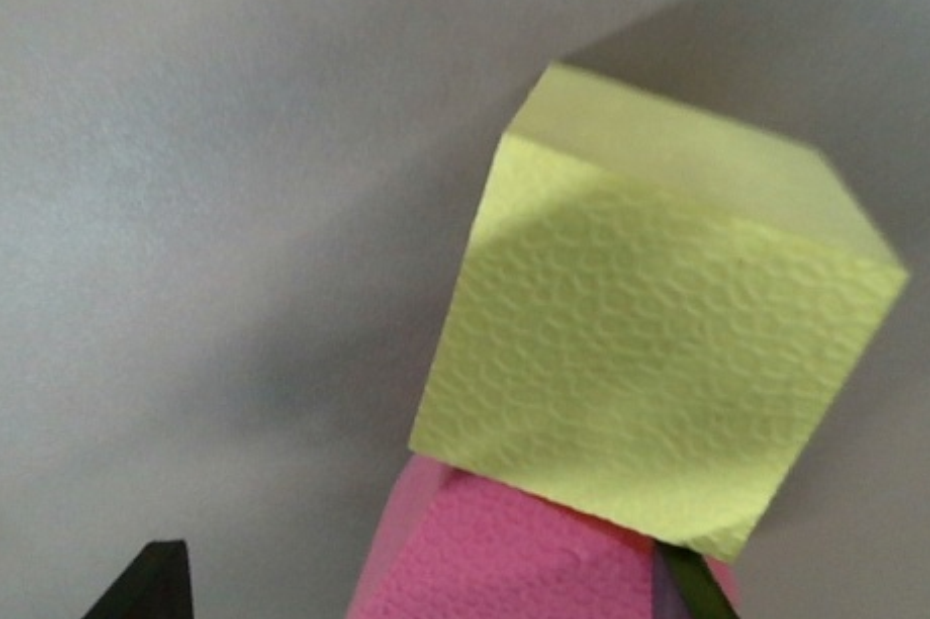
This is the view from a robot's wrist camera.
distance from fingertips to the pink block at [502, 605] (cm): 2
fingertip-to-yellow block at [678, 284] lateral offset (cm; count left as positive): -4
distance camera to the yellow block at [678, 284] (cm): 12
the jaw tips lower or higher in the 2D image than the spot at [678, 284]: lower
